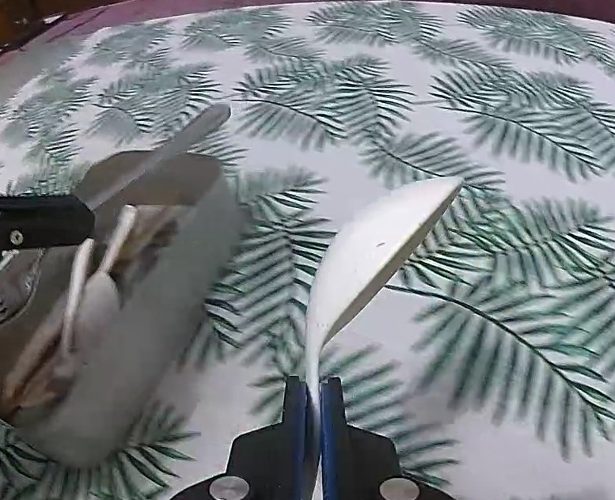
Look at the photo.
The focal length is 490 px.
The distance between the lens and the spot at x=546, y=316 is 247 mm.
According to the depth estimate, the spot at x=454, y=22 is 546 mm from the camera.
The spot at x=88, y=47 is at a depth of 784 mm.
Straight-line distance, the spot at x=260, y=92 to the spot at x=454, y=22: 270 mm.
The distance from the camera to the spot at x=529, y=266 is 273 mm.
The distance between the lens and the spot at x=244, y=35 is 623 mm.
